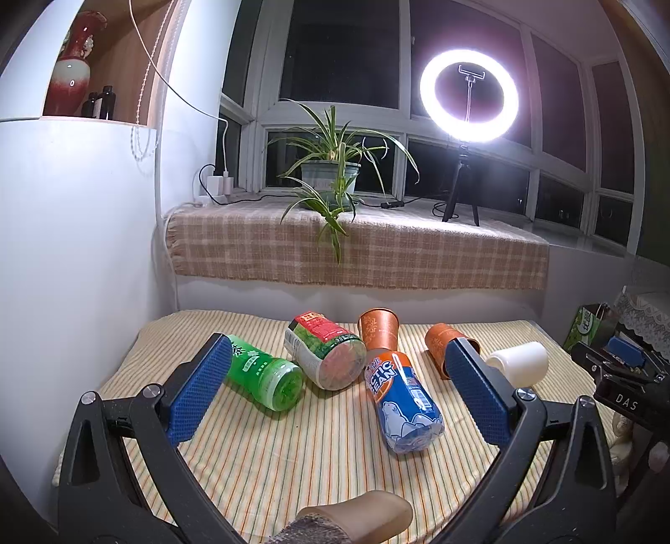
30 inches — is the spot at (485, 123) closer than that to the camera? Yep.
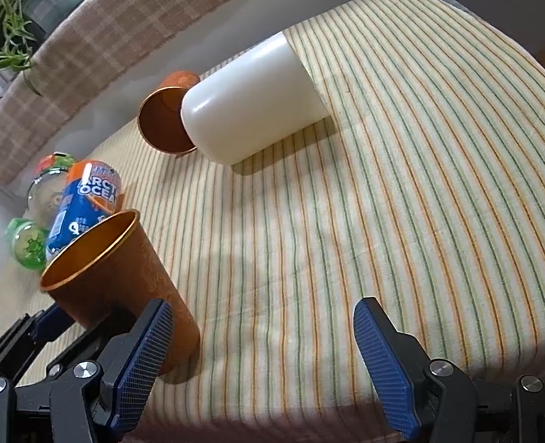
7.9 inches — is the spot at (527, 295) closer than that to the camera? Yep.
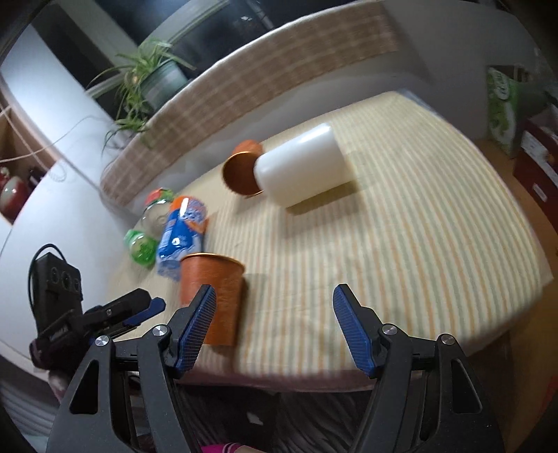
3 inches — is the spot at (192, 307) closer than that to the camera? Nope.
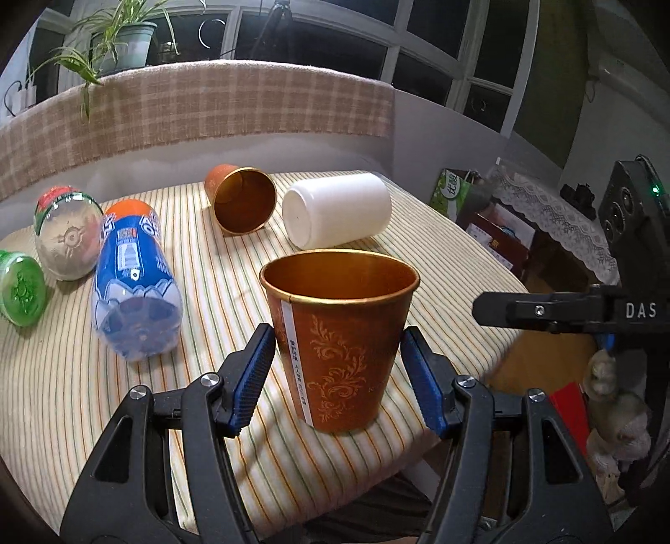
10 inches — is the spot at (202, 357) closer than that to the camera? Yep.
